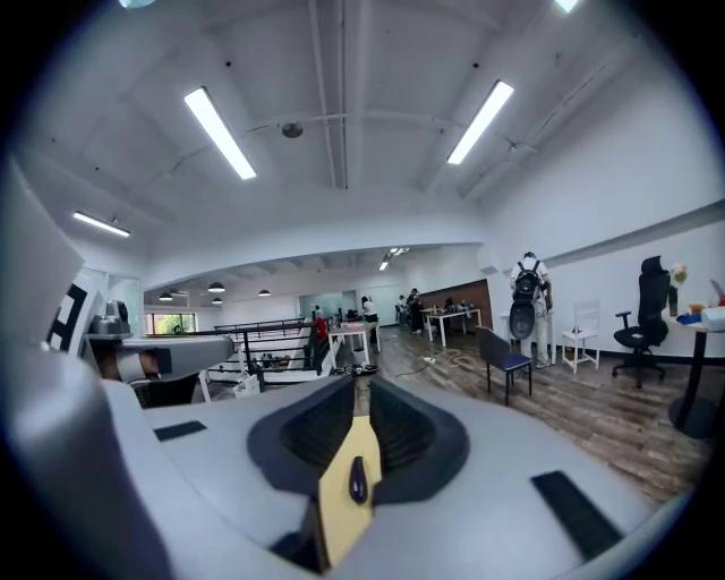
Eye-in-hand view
Along the camera's viewing axis, point (377, 156) is 2.48 m out.
The depth of point (242, 265) is 2.88 m.
Point (369, 341) lies at roughly 5.27 m from the camera.
Point (518, 232) sits 2.45 m from the camera.
Checking point (514, 231) against point (299, 291), the one with less depth is point (514, 231).
The distance between the lens and point (215, 258) is 2.80 m.
From point (377, 156) to point (369, 341) it is 4.79 m.
